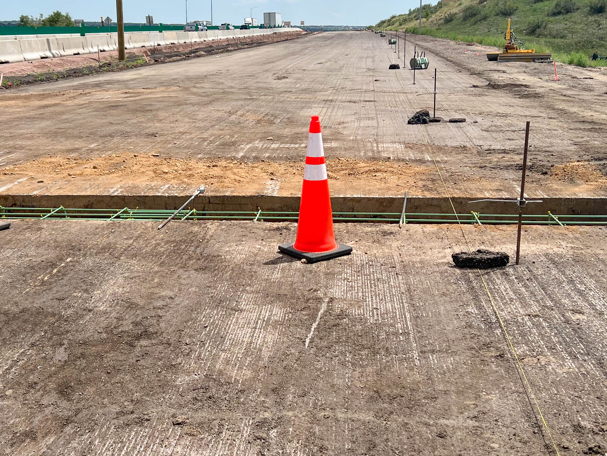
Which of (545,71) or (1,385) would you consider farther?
(545,71)

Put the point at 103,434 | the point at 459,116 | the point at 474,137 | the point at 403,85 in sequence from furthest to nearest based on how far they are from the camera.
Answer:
the point at 403,85 > the point at 459,116 > the point at 474,137 > the point at 103,434

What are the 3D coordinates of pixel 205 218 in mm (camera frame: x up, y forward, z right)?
(101, 7034, -1012)

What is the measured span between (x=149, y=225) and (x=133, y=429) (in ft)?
11.7

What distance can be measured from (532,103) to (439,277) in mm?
13047

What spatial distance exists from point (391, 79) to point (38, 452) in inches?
884

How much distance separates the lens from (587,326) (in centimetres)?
454

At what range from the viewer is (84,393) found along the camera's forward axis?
3645mm

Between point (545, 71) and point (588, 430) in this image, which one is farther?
point (545, 71)

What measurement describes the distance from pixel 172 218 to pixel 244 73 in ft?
68.6

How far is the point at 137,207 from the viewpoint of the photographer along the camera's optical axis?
7423 millimetres

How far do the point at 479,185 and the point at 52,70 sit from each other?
79.2 feet

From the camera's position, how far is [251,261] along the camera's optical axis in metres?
5.70

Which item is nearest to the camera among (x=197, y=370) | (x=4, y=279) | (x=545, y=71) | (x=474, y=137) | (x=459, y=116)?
(x=197, y=370)

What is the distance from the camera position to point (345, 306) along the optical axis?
4.81 m

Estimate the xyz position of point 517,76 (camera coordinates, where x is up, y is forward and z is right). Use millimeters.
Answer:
(5630, 25577, 7928)

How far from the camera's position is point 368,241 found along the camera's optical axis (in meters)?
6.27

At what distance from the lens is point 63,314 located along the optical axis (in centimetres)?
464

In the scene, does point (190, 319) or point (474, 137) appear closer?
point (190, 319)

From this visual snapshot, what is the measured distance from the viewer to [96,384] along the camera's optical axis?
3.73 meters

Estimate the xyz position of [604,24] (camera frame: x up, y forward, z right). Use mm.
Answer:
(21117, 71771, 31205)

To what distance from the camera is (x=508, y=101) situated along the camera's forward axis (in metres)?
17.5

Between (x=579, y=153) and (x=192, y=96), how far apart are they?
35.6ft
